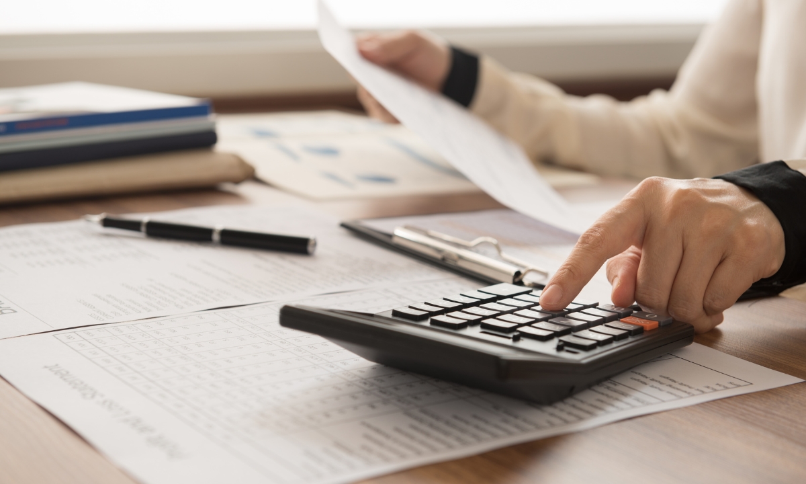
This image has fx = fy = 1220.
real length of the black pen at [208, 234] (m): 0.13
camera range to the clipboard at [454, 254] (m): 0.68
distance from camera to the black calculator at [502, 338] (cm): 52
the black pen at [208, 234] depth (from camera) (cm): 71
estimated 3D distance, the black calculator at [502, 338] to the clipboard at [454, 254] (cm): 16
